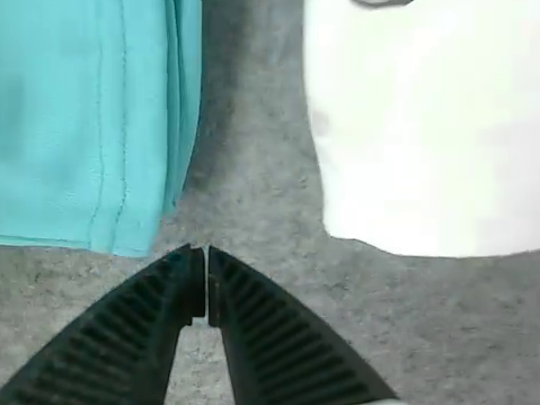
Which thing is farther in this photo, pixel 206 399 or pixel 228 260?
pixel 206 399

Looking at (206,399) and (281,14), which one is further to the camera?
(206,399)

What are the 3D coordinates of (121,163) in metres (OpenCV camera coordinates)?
(-0.046, -0.012, 0.155)

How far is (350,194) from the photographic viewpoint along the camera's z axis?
0.157m

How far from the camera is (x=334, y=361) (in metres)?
0.095

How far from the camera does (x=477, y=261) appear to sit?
197mm

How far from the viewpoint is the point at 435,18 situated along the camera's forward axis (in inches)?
5.48

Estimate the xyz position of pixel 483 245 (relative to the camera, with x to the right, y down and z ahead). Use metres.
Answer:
(0.061, 0.012, 0.154)

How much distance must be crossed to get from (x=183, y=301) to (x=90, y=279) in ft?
0.311

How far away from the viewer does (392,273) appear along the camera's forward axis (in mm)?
199

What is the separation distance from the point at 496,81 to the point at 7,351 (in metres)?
0.215

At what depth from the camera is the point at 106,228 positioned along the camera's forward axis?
167 mm

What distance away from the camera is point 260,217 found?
0.186 meters

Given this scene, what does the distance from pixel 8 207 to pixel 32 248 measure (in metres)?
0.022

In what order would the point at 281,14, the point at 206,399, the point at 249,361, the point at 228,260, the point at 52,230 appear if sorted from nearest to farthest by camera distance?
the point at 249,361 < the point at 228,260 < the point at 281,14 < the point at 52,230 < the point at 206,399

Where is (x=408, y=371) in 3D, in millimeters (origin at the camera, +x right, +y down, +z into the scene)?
(58, 72, 224)

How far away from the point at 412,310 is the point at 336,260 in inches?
1.54

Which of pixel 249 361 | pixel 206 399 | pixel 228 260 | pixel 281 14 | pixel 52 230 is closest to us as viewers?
pixel 249 361

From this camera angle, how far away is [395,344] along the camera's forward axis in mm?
216

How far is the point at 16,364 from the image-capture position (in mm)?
223

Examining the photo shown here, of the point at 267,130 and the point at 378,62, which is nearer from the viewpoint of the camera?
the point at 378,62

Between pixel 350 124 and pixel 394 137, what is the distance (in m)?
0.013

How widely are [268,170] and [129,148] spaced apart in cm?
5.0
